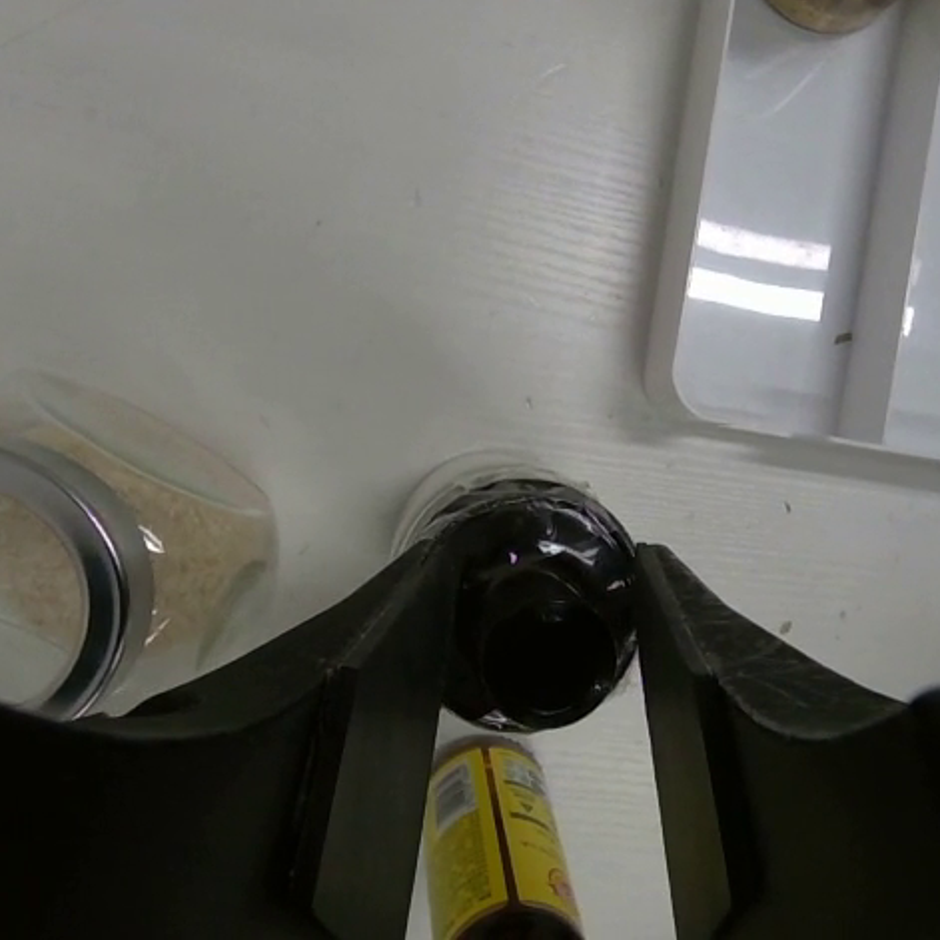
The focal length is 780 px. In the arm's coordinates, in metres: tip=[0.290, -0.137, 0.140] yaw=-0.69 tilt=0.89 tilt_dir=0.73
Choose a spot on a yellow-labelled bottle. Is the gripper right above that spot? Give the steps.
Yellow-labelled bottle: pixel (497, 851)
Where the gripper would land: (534, 551)
Gap right in the picture ≈ -0.003 m
Gap up in the picture ≈ -0.087 m
Picture right, in the arm's axes = (cos(yaw), sin(yaw)) = (cos(-0.69), sin(-0.69)) = (0.771, -0.637)
Picture up, in the arm's axes = (-sin(yaw), cos(yaw)) = (0.637, 0.771)
Move = gap right · picture right + gap up · picture up = -0.003 · (0.771, -0.637) + (-0.087) · (0.637, 0.771) = (-0.058, -0.065) m
Goal = tip + move = (0.290, -0.137) + (-0.058, -0.065) = (0.232, -0.202) m
Length of the move = √((-0.058)² + (-0.065)²) = 0.087 m
Lined up (within 0.02 m)? 0.087 ≥ 0.02, so no
